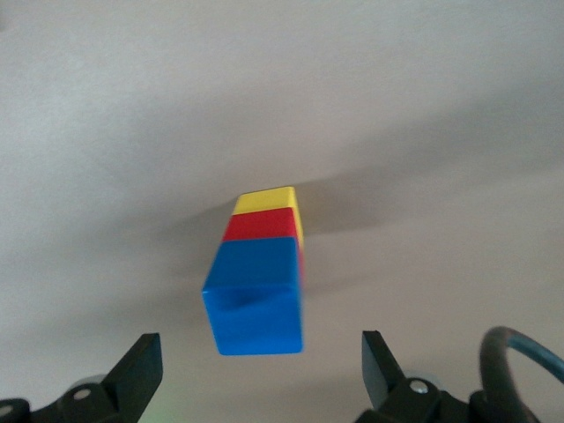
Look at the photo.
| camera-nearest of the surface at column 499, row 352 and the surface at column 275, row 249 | the surface at column 499, row 352 |
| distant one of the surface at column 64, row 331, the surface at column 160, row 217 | the surface at column 64, row 331 |
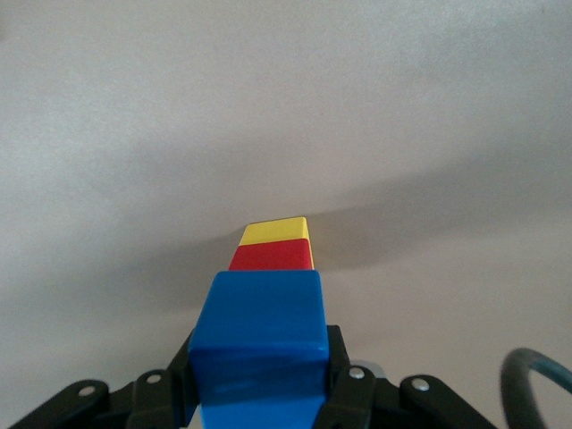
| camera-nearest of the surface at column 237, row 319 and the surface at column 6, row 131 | the surface at column 237, row 319 |
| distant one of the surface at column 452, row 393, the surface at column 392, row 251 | the surface at column 392, row 251 |
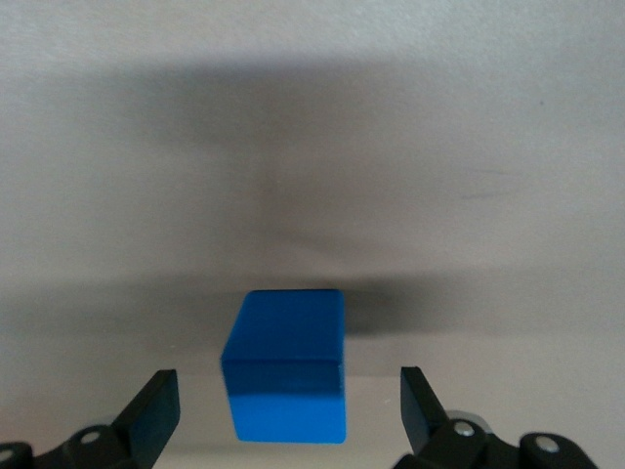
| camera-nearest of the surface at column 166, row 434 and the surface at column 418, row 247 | the surface at column 166, row 434 |
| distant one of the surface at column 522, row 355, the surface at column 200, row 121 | the surface at column 522, row 355 |
